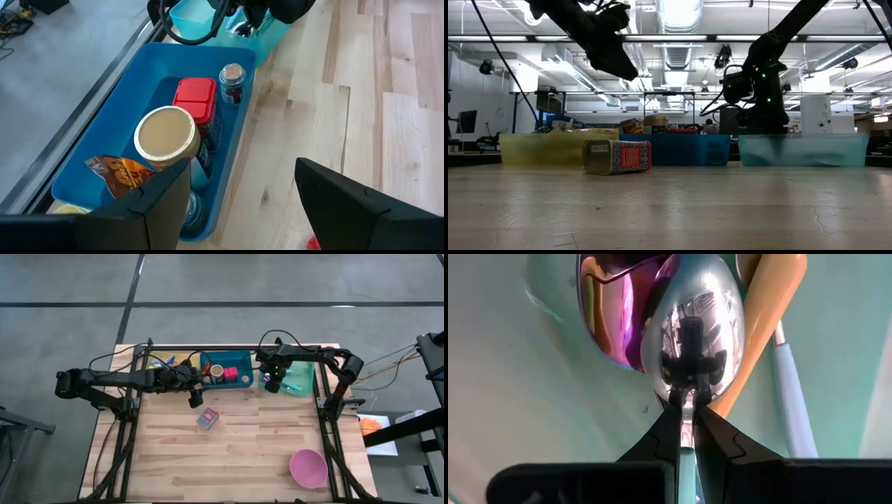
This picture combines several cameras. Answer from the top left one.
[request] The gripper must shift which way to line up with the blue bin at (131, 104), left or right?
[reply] My answer: left.
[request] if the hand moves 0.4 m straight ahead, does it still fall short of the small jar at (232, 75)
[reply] No
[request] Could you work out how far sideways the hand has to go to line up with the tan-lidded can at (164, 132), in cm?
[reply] 6.7 cm left or so.
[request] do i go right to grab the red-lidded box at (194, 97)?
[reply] No
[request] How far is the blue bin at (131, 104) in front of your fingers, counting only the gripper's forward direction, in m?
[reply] Estimated 0.241 m.
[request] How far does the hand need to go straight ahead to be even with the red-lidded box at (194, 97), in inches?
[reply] Close to 6.4 in.
